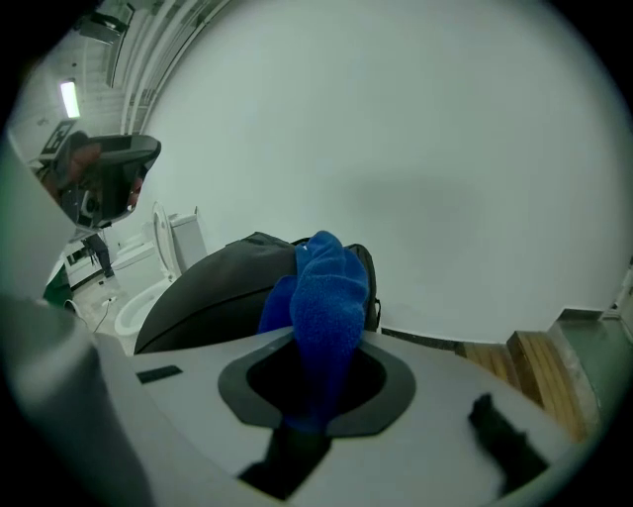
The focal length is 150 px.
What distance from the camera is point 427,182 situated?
0.393m

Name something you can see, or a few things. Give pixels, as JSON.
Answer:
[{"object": "cloth", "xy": [325, 298]}, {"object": "backpack", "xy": [218, 292]}]

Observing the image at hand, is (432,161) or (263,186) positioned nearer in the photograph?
(432,161)

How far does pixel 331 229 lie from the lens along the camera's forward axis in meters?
0.603

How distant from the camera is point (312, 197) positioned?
1.933ft

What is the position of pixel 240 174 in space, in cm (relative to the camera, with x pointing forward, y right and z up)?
(71.6, -44.1, 44.2)

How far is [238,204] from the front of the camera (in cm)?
80.6

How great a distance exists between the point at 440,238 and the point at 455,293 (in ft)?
0.821

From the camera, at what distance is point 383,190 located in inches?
18.33

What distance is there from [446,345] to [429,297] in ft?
1.114

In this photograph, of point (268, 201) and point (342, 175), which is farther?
point (268, 201)

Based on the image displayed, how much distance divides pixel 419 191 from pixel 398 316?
532 millimetres

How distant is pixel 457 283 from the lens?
0.450 meters

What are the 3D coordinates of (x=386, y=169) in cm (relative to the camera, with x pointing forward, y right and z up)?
(43.5, 22.2, 28.1)

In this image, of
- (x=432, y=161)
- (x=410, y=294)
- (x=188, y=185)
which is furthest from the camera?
(x=188, y=185)

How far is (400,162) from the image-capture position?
0.408m

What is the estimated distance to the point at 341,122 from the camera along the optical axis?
0.426 meters

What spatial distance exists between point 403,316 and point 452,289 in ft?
0.804
